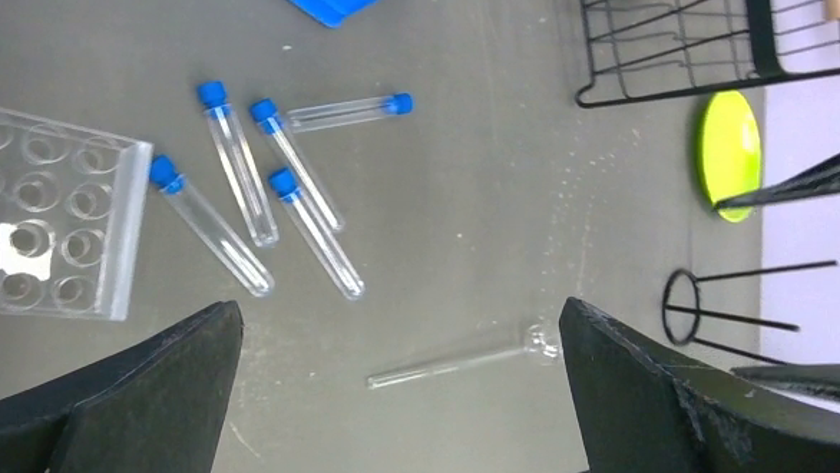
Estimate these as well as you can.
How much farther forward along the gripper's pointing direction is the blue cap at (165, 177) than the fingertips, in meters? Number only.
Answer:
0.111
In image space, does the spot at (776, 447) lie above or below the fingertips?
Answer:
below
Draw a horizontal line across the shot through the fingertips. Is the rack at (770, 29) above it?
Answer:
yes
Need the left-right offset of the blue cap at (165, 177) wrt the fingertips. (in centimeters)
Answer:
left: 11.0
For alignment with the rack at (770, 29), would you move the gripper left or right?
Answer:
right
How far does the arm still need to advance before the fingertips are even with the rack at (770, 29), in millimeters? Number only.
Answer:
237
